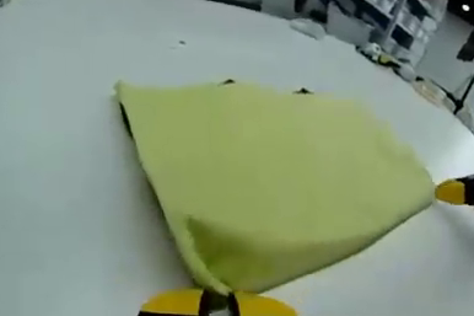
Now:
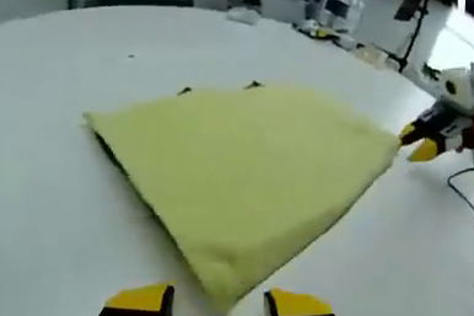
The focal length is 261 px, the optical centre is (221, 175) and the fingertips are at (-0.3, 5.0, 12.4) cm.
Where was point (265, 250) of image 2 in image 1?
[269, 259]
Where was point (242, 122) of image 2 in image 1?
[280, 124]
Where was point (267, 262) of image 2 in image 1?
[268, 273]
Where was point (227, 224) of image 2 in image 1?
[233, 223]
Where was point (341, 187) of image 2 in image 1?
[370, 216]
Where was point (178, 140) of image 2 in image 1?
[204, 128]
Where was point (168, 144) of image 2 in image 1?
[192, 129]
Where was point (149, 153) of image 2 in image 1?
[168, 133]
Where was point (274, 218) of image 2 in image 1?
[289, 229]
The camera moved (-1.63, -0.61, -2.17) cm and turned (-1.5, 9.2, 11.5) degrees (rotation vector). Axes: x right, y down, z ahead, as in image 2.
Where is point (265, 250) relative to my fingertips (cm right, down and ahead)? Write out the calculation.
Match in image 1: (269, 259)
Lens distortion: small
With the camera's turn undone = (269, 259) rotated by (1.5, -9.2, -11.5) degrees = (241, 243)
Shift in x = 241 − 265 = -24 px
Pixels from centre = 241 − 221 = 20 px
Depth = (focal length × move right − pixels from centre × move ahead) ÷ shift = (261 × (-1.63) − 20 × (-2.17)) ÷ (-24) = (-425.43 − (-43.4)) ÷ (-24) = -382.03 ÷ (-24) = 15.9 cm
Right of the camera ≈ 2.8 cm
Down from the camera ≈ 4.7 cm
Offset = (right, down, depth) − fingertips = (2.8, 4.7, 15.9) − (-0.3, 5.0, 12.4) = (3.1, -0.3, 3.5) cm
Between the fingers? no
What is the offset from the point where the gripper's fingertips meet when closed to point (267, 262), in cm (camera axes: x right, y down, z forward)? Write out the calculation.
Match in image 1: (268, 273)
Lens distortion: too large to triangulate
Estimated depth ≈ 16.0 cm
Right of the camera ≈ 3.0 cm
Down from the camera ≈ 5.6 cm
Offset = (right, down, depth) − fingertips = (3.0, 5.6, 16.0) − (-0.3, 5.0, 12.4) = (3.3, 0.6, 3.6) cm
Between the fingers? no
